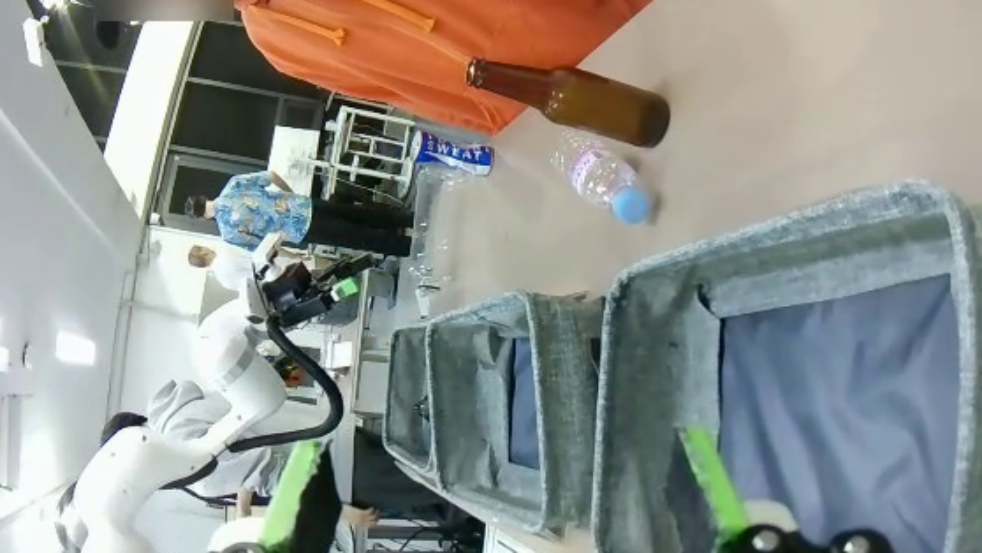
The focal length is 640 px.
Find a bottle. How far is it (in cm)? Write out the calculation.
Location: (588, 103)
Edge pixels: (470, 65), (665, 127)
Size in pixels = sqrt((665 - 470)**2 + (127 - 65)**2) = 205 px
Actual size ~ 18.9 cm
Distance from the camera = focal length * actual size / size in pixels = 640 * 18.9 / 205 = 59.0 cm
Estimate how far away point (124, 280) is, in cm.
513.7
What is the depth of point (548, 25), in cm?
81.6
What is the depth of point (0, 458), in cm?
261.4
